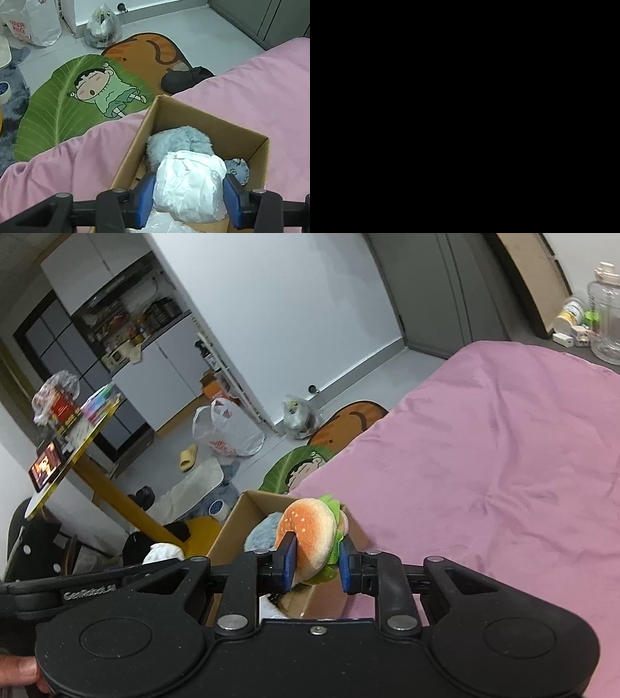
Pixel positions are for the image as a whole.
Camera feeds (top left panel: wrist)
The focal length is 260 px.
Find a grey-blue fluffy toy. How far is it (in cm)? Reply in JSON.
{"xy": [179, 142], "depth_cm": 30.8}
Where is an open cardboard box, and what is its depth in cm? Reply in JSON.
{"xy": [259, 164], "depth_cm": 30.1}
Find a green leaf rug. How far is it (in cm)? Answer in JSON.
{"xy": [81, 100], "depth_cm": 95.9}
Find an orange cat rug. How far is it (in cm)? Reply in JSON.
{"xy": [151, 53], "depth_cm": 121.5}
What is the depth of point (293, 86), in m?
0.52
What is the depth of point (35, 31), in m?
1.01
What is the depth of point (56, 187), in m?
0.31
